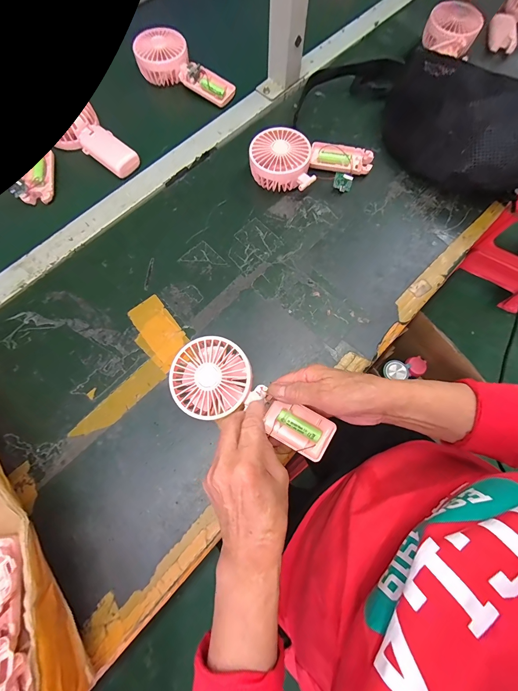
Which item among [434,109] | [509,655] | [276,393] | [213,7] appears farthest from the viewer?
[213,7]

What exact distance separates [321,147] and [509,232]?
4.261 feet

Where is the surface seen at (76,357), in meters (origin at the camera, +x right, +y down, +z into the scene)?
(-0.228, 0.015, 0.367)

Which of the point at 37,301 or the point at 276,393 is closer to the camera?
the point at 276,393

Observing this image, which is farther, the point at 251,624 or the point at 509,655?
the point at 251,624

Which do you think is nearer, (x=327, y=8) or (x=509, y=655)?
(x=509, y=655)

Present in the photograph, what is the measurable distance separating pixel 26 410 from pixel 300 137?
50.8 cm

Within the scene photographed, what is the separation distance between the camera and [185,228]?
426mm

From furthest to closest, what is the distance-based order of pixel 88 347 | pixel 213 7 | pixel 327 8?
pixel 327 8 > pixel 213 7 > pixel 88 347

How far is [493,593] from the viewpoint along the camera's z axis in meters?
0.17

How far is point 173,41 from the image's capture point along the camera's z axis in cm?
47.2

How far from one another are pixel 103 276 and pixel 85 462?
23.7cm

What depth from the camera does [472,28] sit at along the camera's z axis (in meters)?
0.47

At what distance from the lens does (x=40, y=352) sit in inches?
14.51

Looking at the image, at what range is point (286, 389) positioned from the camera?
0.999ft

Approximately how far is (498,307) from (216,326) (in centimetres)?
126.7

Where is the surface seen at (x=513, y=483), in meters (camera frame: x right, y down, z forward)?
(0.199, 0.108, 0.230)

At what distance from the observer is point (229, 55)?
59.4 cm

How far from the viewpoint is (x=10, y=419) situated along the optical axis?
34.4cm

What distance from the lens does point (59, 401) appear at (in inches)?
13.75

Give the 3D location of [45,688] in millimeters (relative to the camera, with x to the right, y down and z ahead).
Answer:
(-158, 253, 217)

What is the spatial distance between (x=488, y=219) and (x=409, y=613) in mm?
489

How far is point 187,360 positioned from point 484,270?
120.0 centimetres
